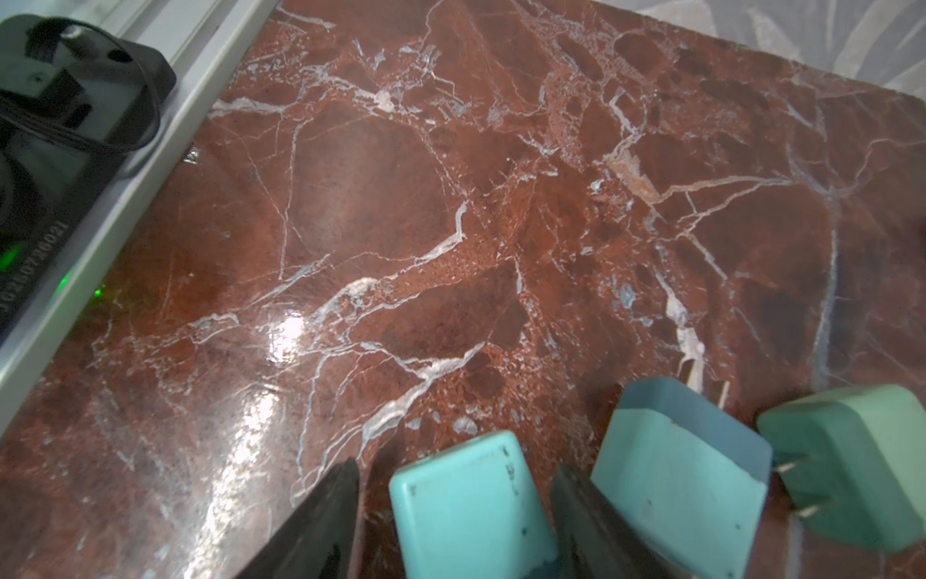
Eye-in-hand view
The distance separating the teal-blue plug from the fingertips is 1 centimetre.
